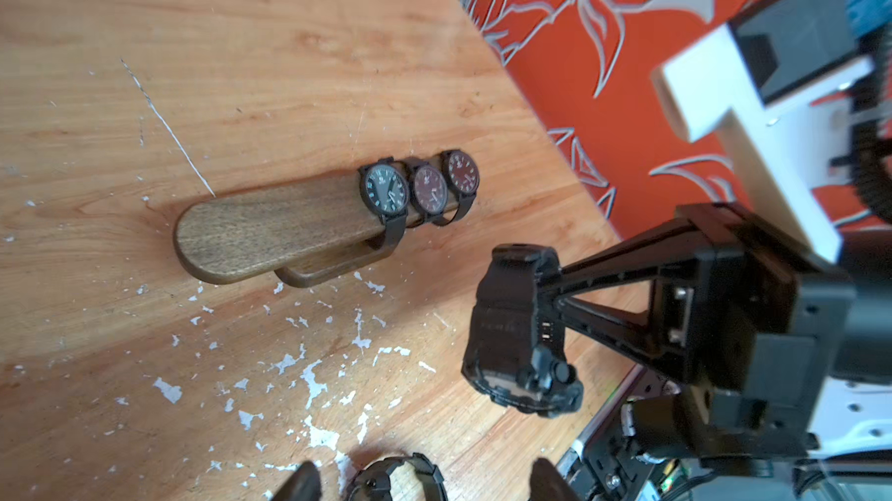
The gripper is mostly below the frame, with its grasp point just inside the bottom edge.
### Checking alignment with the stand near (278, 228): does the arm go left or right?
Left.

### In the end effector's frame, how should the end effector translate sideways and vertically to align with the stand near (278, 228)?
Left by 9.6 centimeters, up by 2.0 centimeters.

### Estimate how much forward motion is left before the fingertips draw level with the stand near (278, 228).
Approximately 15.4 centimeters.

